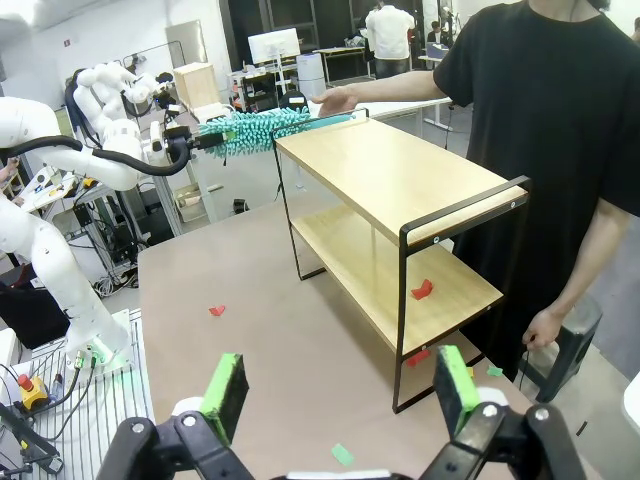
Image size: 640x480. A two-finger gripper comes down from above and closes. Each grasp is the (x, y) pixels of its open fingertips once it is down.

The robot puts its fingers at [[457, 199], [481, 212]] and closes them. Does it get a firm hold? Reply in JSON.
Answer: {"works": true}

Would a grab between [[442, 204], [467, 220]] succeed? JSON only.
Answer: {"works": true}

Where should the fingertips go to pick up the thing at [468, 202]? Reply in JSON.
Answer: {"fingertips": [[452, 199], [478, 216]]}

